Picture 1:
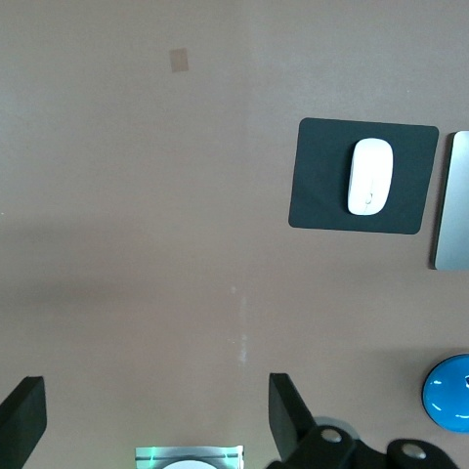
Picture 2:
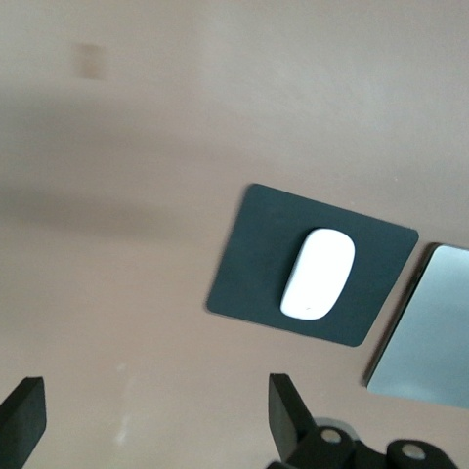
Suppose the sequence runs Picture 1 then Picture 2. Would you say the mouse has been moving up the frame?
no
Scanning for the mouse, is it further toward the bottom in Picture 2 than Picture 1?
yes
